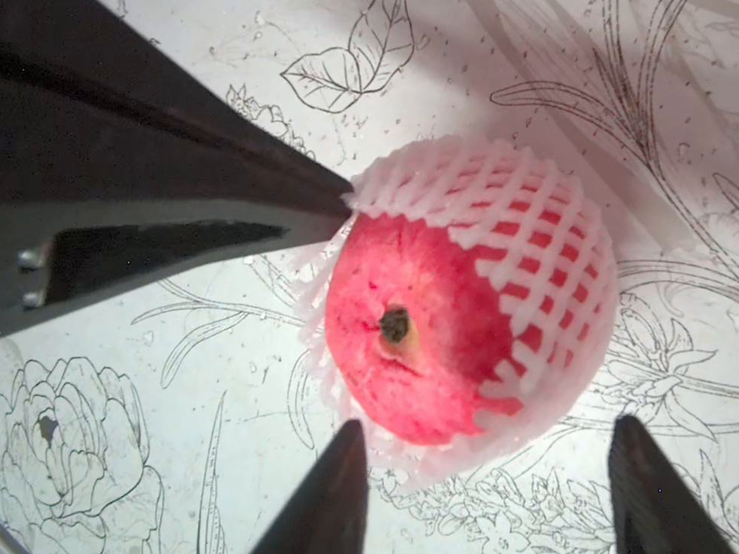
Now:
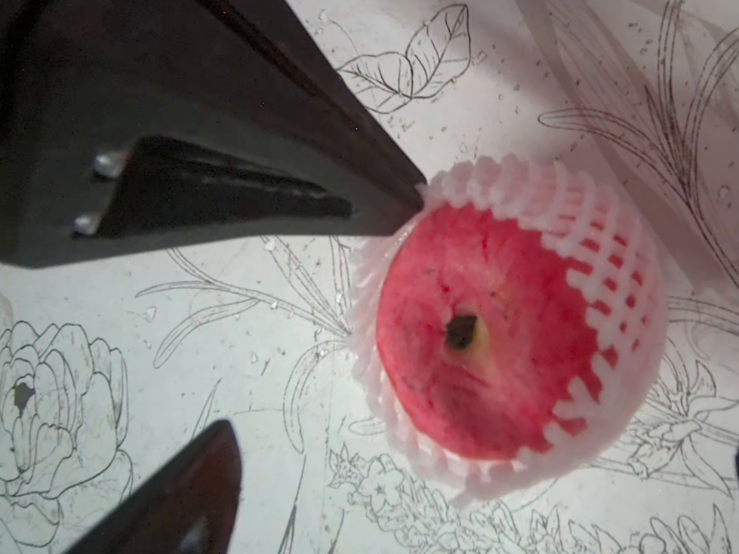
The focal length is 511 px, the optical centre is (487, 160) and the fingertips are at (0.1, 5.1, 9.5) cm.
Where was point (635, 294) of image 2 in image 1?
[566, 271]
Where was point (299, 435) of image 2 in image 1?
[307, 433]
